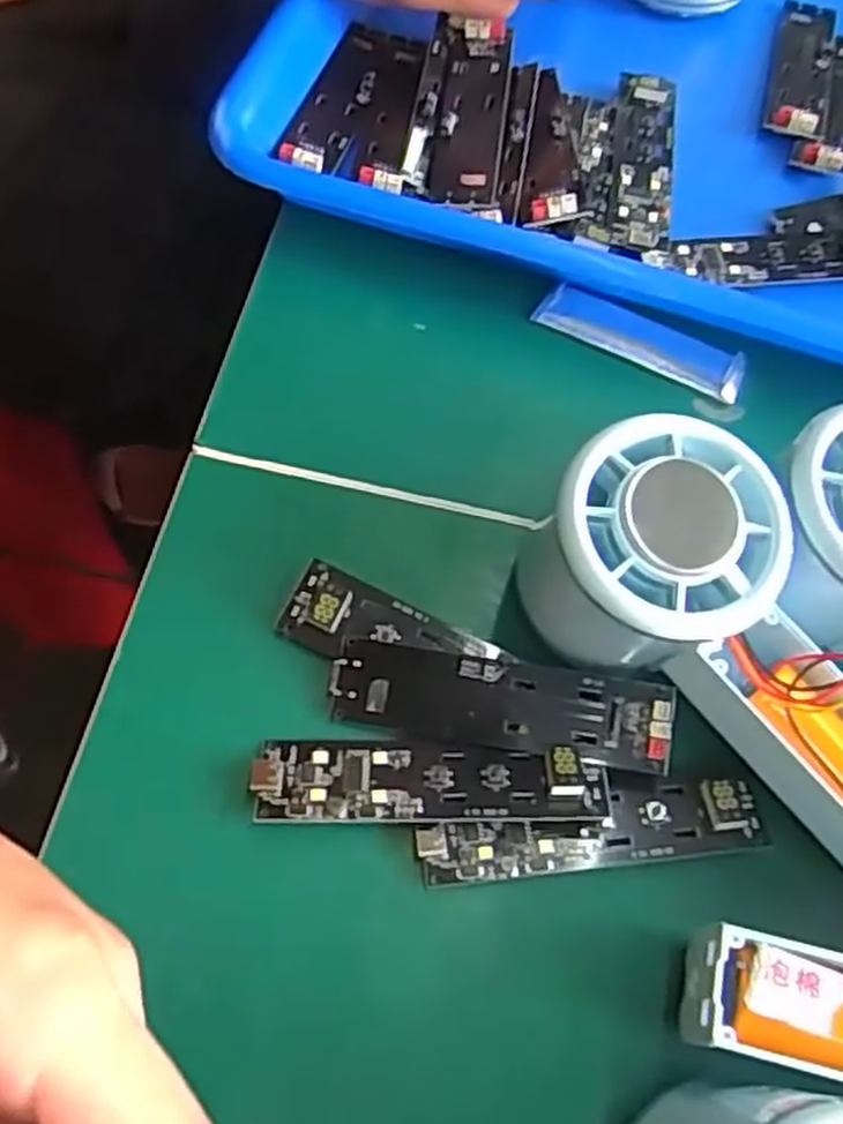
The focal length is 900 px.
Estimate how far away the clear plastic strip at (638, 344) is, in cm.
31.3
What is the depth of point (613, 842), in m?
0.23
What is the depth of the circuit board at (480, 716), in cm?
24.4
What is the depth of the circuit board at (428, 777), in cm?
23.6
